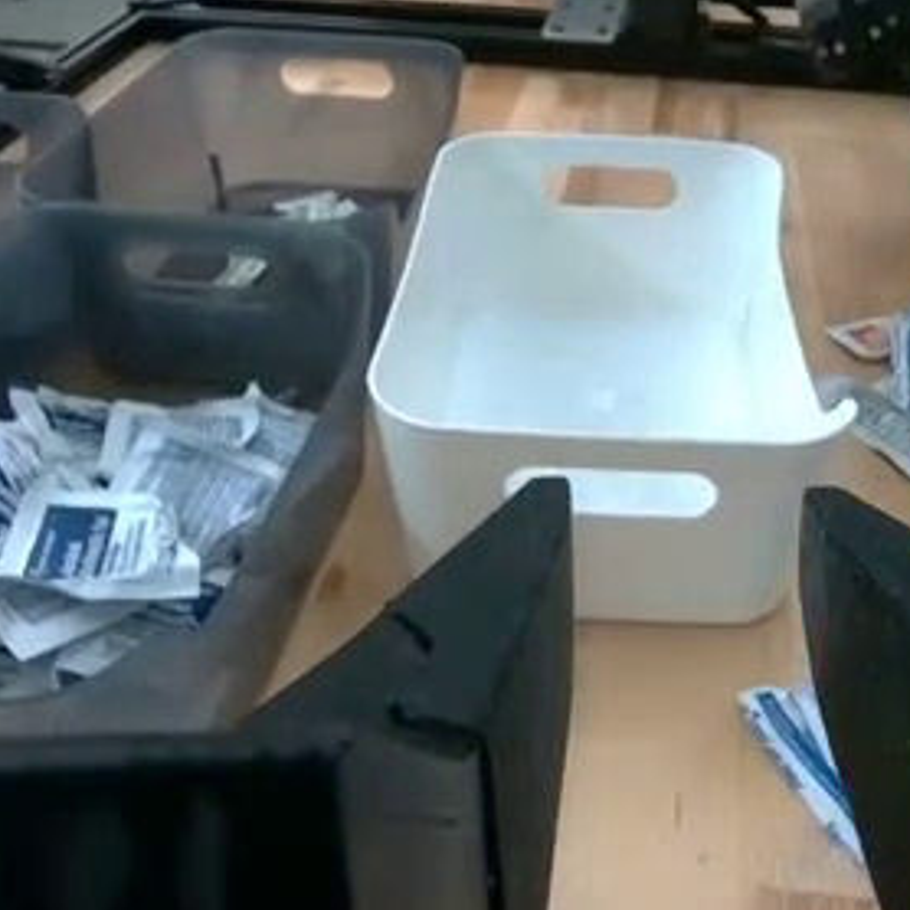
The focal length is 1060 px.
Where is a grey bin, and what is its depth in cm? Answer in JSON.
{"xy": [63, 302], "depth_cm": 37.7}
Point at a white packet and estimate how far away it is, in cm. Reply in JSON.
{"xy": [93, 548], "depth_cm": 27.6}
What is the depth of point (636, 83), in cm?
60.2
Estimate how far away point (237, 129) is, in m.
0.54
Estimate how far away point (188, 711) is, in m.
0.25
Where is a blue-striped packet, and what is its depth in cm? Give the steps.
Position in the image: (777, 708)
Endpoints: (771, 689), (857, 862)
Size in pixels = sqrt((857 - 771)**2 + (862 - 689)**2) = 193 px
Physical size ~ 4.7 cm
Depth = focal length * physical size / size in pixels = 1060 * 4.7 / 193 = 25.8 cm
